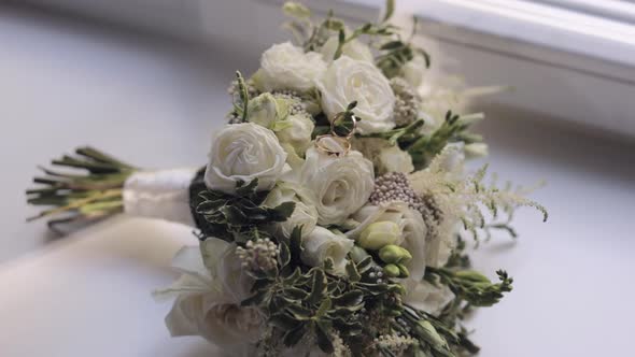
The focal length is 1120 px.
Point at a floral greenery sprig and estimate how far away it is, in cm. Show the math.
Pixel: (234, 211)
Opposite edges: (192, 206), (288, 216)
Apparent size = √((288 − 192)² + (216 − 206)²) = 97 px
Actual size ≈ 6.2 cm
Distance from the camera = focal length × actual size ÷ apparent size = 1120 × 6.2 ÷ 97 = 71.6 cm
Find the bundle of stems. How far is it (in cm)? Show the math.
Pixel: (81, 188)
Opposite edges: (29, 203), (138, 169)
Apparent size = √((138 − 29)² + (203 − 169)²) = 114 px
Actual size ≈ 10.0 cm
Distance from the camera = focal length × actual size ÷ apparent size = 1120 × 10.0 ÷ 114 = 98.2 cm
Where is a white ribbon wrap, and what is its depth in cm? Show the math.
Pixel: (159, 195)
Opposite edges: (123, 194), (188, 196)
Apparent size = √((188 − 123)² + (196 − 194)²) = 65 px
Actual size ≈ 5.4 cm
Distance from the camera = focal length × actual size ÷ apparent size = 1120 × 5.4 ÷ 65 = 93.0 cm
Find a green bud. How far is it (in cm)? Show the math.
Pixel: (267, 110)
Opposite edges: (248, 111), (287, 110)
Apparent size = √((287 − 248)² + (111 − 110)²) = 39 px
Actual size ≈ 2.6 cm
Distance from the camera = focal length × actual size ÷ apparent size = 1120 × 2.6 ÷ 39 = 74.7 cm
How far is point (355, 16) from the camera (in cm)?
104.8
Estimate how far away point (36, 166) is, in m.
1.01
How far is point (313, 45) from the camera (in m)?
0.85
